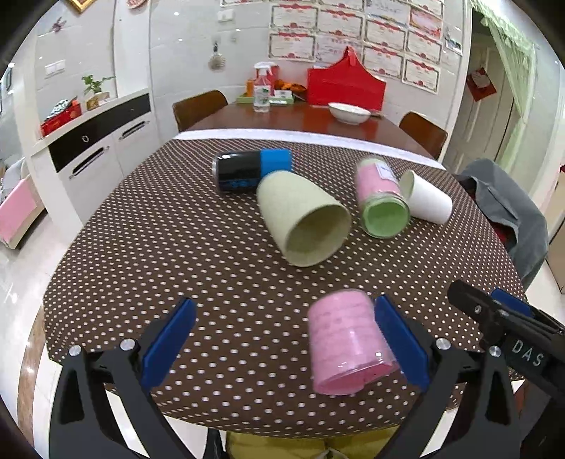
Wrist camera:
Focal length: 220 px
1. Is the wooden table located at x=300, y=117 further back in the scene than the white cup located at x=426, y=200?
Yes
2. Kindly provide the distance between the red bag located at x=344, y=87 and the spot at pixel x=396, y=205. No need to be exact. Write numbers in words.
Nine hundred ninety-one millimetres
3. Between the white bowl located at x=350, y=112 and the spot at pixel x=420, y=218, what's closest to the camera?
The spot at pixel x=420, y=218
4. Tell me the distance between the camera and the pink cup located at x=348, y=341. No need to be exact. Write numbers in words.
One hundred twenty-seven millimetres
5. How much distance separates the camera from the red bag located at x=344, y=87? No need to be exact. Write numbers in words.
Eight hundred eighty-nine millimetres
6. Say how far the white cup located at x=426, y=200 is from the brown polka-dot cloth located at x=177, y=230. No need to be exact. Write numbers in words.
Three hundred sixty-one millimetres
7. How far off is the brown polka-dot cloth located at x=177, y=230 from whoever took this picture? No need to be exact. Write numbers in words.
Two hundred seventy millimetres
